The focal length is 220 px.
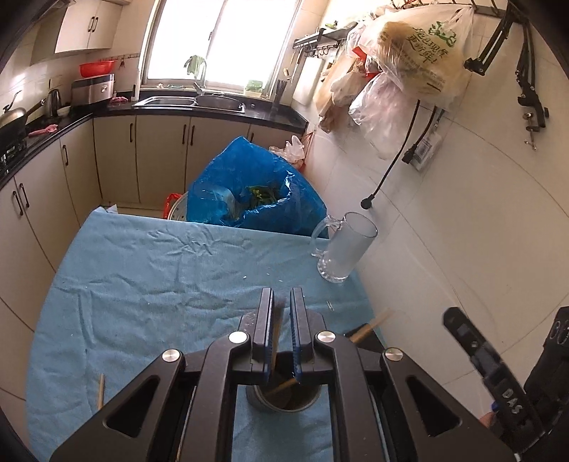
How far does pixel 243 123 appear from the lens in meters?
1.17

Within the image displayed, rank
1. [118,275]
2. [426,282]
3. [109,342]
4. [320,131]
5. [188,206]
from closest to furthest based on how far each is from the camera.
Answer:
[109,342], [118,275], [426,282], [188,206], [320,131]

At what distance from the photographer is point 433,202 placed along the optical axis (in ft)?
1.42

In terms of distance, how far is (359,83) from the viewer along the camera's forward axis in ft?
2.06

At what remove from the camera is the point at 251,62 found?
1350 millimetres

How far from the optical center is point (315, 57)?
1.09 meters

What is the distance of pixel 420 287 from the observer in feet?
1.48

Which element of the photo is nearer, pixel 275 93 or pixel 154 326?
pixel 154 326

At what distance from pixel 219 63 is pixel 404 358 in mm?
1999

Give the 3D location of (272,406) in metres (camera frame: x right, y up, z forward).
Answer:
(-0.011, -0.186, 0.188)

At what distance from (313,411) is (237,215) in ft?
2.05

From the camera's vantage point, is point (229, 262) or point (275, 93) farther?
point (275, 93)

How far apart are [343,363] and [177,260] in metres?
0.41

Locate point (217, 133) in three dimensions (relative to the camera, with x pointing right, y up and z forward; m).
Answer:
(-0.394, 0.636, 1.179)

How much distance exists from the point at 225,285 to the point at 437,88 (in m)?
0.61

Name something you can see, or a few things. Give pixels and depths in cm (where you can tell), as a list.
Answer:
- handle (319, 236)
- blue cloth-covered desk (149, 277): 35.4 cm
- thin wooden chopstick (101, 391)
- crumpled blue plastic bag (248, 185): 74.8 cm

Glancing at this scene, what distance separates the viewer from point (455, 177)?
0.37 m

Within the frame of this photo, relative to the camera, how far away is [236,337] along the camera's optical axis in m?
0.08
